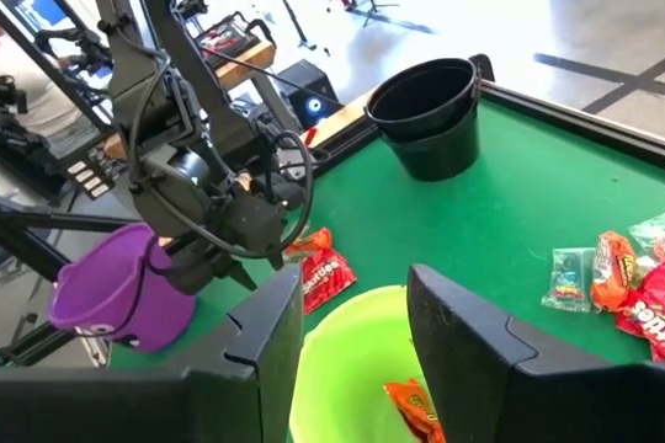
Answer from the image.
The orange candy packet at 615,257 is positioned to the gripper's right.
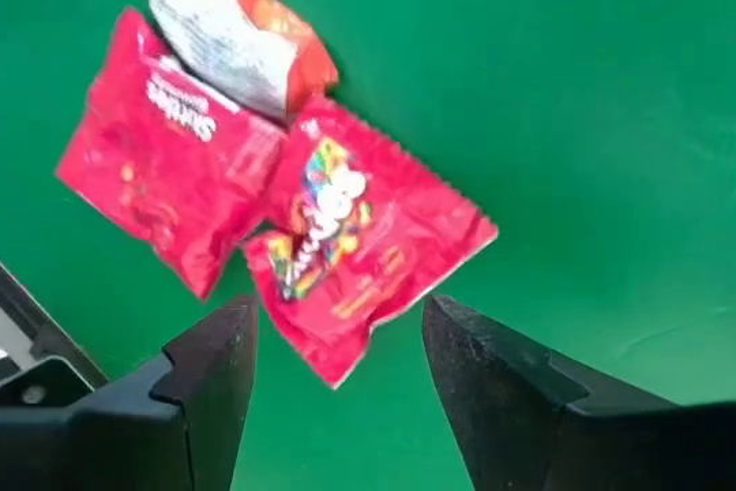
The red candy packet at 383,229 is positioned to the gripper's right.
